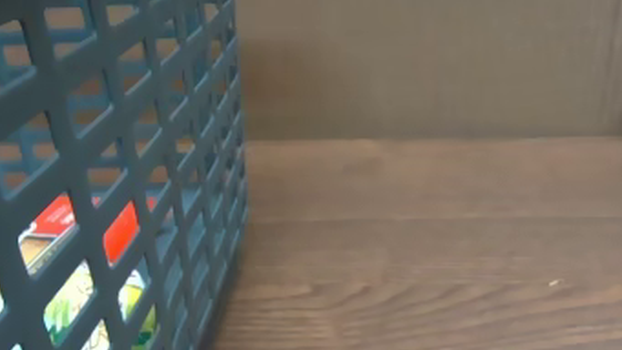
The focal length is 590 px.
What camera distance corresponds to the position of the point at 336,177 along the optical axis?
1.808 feet

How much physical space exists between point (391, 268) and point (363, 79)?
256 mm

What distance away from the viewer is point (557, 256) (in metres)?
0.401

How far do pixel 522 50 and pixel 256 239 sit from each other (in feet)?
1.039

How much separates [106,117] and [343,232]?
28.3 centimetres

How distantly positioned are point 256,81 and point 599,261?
0.385 metres

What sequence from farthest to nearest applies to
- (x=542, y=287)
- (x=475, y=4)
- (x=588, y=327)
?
(x=475, y=4) > (x=542, y=287) > (x=588, y=327)

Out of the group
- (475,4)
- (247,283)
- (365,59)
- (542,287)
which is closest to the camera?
(542,287)

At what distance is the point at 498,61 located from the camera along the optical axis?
1.878 feet

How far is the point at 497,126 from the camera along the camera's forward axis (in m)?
0.601

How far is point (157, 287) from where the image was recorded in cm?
25.3

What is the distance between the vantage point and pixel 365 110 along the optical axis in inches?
24.52

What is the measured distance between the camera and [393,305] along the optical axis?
0.373 metres

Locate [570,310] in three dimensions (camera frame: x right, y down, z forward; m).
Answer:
(0.162, 0.085, 0.347)

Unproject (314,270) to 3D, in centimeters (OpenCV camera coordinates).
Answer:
(0.3, 6.8, 42.0)

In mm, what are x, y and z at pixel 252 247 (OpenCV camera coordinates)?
(-43, 55, 458)

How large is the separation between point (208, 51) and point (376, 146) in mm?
310

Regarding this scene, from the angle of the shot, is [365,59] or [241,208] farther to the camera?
[365,59]

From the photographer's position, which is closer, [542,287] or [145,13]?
[145,13]

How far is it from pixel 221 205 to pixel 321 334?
0.097 metres

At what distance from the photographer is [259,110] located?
64.4 centimetres

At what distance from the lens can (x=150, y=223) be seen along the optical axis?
24.2 centimetres
